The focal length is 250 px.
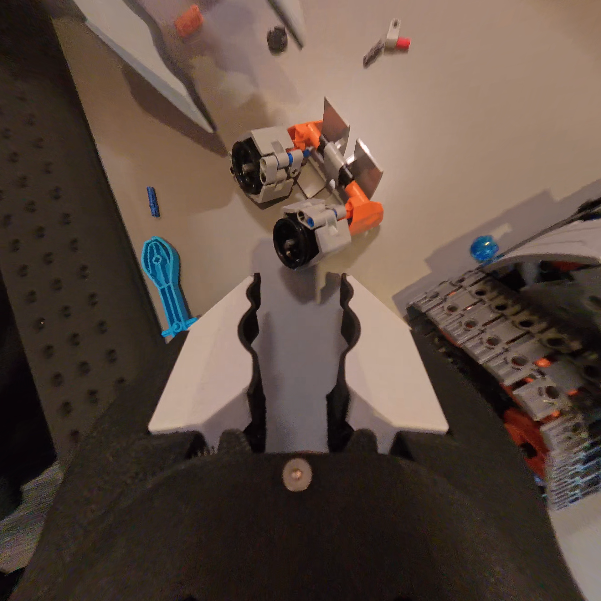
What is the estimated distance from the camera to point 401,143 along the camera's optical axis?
0.183m

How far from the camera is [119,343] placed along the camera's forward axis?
17.7 centimetres

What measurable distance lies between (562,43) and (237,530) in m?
0.314

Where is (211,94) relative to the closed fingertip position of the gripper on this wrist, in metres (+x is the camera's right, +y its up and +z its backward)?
(-0.071, 0.150, -0.049)

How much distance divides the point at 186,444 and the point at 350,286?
0.088 metres

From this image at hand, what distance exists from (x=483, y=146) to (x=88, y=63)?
32.6 centimetres

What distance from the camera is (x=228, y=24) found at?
20.3cm

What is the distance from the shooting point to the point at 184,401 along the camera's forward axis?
0.067 meters

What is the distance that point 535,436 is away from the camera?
0.106m

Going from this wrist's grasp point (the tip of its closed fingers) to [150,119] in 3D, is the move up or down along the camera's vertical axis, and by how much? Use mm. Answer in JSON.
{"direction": "up", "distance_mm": 134}

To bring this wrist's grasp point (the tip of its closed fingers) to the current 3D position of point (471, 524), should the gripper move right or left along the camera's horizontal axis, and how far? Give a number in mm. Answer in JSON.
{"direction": "right", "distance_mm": 29}

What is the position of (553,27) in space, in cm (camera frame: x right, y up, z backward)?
(17.4, 18.8, -17.3)

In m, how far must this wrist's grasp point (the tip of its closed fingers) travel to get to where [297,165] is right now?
0.071

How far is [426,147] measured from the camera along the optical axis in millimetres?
180

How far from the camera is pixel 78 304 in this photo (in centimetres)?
18.2

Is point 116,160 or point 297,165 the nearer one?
point 297,165

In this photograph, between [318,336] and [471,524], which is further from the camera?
[318,336]

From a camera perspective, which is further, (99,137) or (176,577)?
(99,137)

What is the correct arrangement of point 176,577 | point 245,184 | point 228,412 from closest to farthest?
point 176,577 → point 228,412 → point 245,184

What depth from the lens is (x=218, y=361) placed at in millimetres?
79

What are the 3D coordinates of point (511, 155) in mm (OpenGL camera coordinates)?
(145, 100, -173)

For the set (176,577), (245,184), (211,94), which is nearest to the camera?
(176,577)

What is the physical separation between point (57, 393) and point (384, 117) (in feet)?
1.014

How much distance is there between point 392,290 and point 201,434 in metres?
0.153

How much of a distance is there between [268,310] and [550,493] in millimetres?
175

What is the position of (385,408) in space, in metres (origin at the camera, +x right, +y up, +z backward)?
(0.022, -0.028, -0.066)

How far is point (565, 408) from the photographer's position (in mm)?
94
